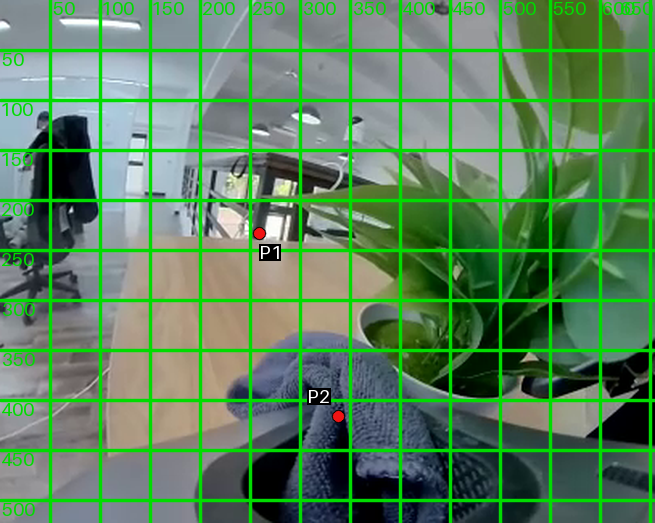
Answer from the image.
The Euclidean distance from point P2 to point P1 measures 82.4 cm.
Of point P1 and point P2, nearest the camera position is point P2.
